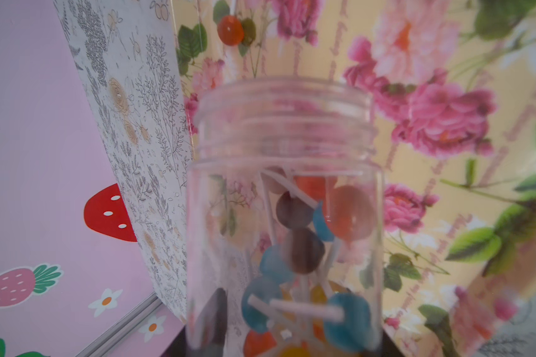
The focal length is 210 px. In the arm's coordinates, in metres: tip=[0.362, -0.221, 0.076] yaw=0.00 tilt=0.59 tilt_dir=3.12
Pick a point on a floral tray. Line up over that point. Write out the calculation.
Floral tray: pixel (481, 207)
Going straight down, the gripper lands at: (335, 220)
Error right in the picture ≈ 0.064 m
Error up in the picture ≈ 0.034 m
Picture right, in the arm's axes = (cos(yaw), sin(yaw)) = (cos(0.00), sin(0.00)) = (1.000, 0.000)
Picture up, in the arm's axes = (-sin(yaw), cos(yaw)) = (0.000, 1.000)
Move = error right × picture right + error up × picture up = 0.064 × (1.000, 0.000) + 0.034 × (0.000, 1.000) = (0.064, 0.034) m
New position = tip + move = (0.362, -0.221) + (0.064, 0.034) = (0.426, -0.187) m
Length of the move = √(0.064² + 0.034²) = 0.072 m
Lined up already (within 0.02 m)? 0.072 ≥ 0.02, so no
